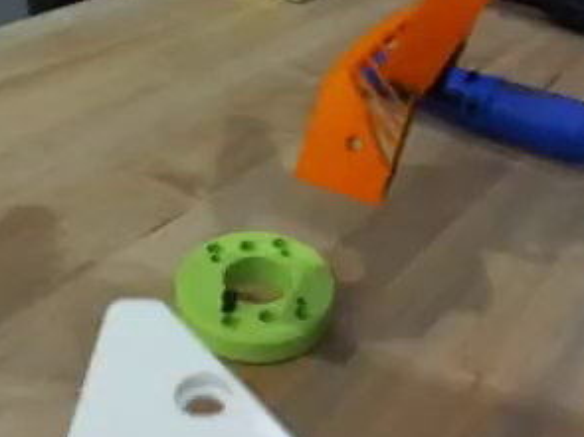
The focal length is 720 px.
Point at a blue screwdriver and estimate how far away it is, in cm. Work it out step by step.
Location: (527, 113)
Endpoints: (515, 147), (532, 88)
Size in pixels = sqrt((532 - 515)**2 + (147 - 88)**2) = 61 px
Real size ~ 4.6 cm
Distance from the camera = focal length * real size / size in pixels = 720 * 4.6 / 61 = 54.3 cm
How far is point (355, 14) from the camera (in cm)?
76.5
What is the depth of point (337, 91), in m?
0.295
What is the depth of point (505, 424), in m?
0.355
